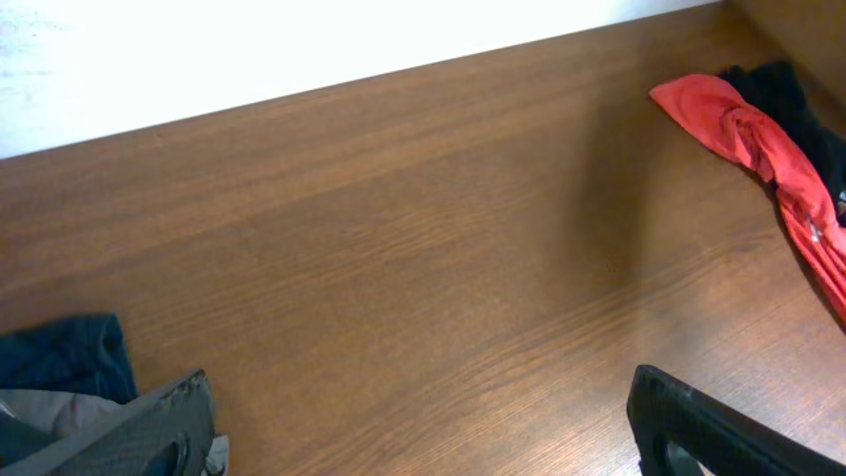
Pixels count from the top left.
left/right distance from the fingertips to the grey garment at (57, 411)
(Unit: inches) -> For the grey garment at (57, 411): 10.5 inches to the left.
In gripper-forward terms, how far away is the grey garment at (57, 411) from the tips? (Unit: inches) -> Something like 6.0 inches.
